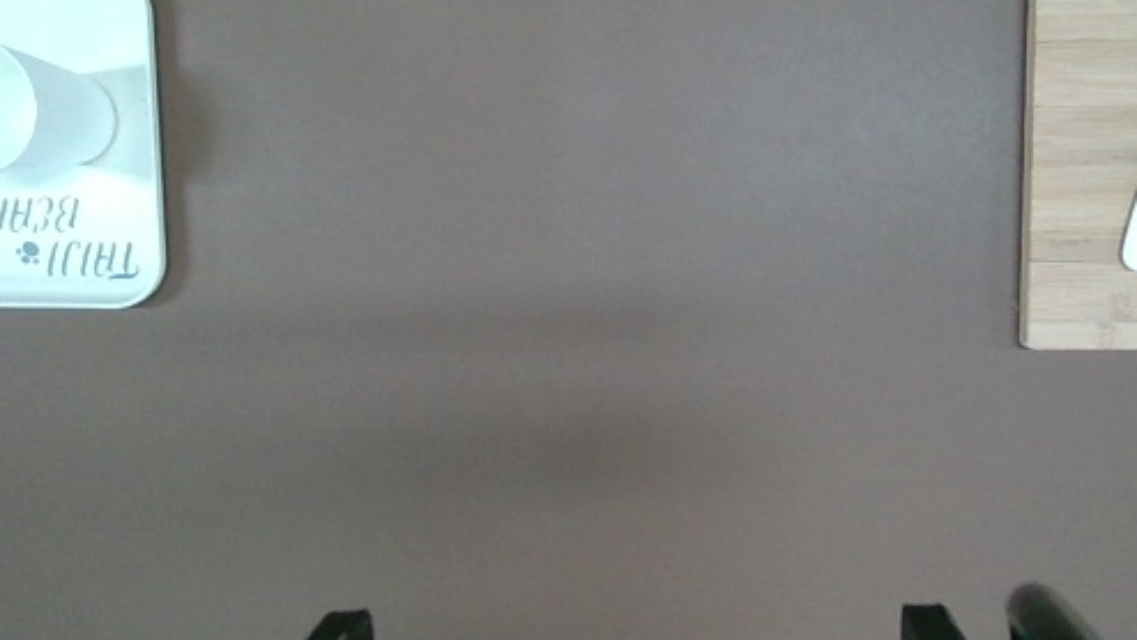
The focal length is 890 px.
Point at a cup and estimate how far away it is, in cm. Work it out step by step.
Position in the image: (28, 113)
Endpoints: (34, 58), (34, 166)
Size in pixels = 166 − 58 = 108 px
Physical size ≈ 6.2 cm
Depth = focal length × physical size / size in pixels = 890 × 6.2 / 108 = 51.1 cm
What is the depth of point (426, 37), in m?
0.558
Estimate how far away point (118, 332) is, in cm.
58.8
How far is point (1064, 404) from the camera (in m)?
0.563
